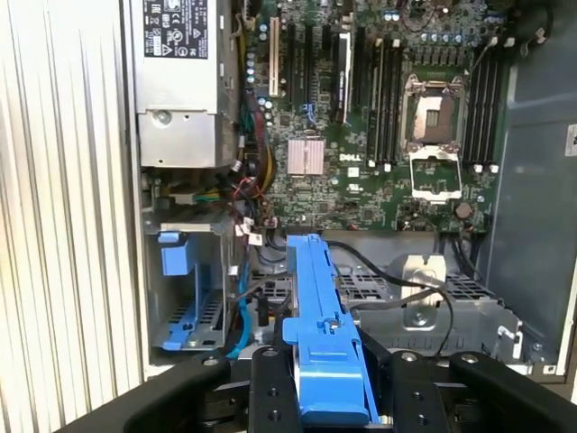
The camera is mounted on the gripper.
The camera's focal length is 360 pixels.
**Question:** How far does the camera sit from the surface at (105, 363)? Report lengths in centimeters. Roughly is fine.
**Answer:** 51cm

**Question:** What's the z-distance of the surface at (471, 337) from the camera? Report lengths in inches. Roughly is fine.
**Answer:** 16in

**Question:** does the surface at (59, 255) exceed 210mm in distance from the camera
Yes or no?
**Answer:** yes

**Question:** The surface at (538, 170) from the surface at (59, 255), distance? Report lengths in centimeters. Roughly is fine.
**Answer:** 62cm

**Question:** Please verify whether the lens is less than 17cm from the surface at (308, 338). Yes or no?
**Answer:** yes

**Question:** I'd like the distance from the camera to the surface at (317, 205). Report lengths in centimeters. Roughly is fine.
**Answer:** 47cm

